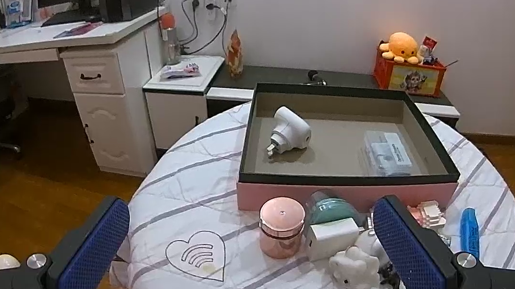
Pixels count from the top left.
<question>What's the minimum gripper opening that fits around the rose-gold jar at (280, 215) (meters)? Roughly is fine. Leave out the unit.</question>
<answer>0.04</answer>
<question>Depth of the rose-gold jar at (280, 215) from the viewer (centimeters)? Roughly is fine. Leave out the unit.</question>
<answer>28</answer>
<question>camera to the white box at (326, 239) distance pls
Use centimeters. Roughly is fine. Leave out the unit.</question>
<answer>27</answer>
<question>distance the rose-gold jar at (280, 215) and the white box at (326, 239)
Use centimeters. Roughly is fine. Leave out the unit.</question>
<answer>5</answer>
